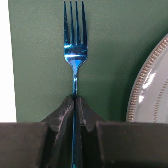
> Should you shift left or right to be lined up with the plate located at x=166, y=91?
right
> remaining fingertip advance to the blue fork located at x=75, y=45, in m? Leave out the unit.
0.035
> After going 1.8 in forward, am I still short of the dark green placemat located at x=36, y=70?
nope
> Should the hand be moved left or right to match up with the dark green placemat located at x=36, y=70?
left
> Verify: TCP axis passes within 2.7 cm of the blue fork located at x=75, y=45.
nope
